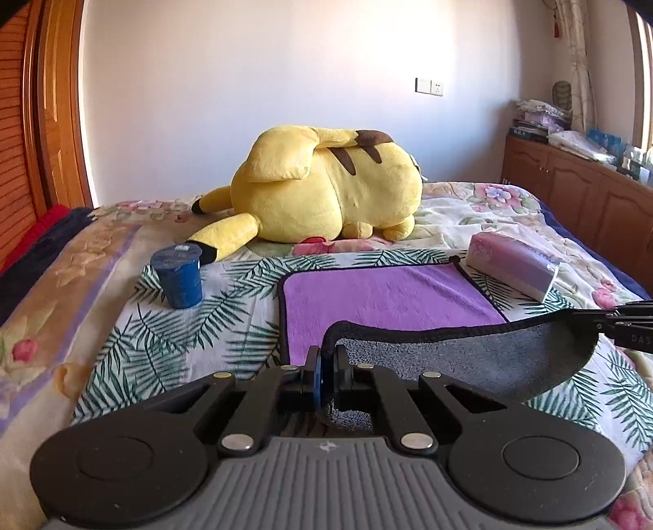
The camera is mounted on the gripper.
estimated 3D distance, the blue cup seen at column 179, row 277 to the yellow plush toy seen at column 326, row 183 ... 31.7cm
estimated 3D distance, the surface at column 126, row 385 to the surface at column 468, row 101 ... 187.6cm
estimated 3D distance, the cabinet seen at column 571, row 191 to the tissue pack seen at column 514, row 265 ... 121.5cm
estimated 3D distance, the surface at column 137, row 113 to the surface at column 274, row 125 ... 73.9cm
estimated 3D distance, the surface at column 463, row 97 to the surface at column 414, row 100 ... 31.1cm
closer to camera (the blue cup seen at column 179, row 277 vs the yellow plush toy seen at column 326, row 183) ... The blue cup
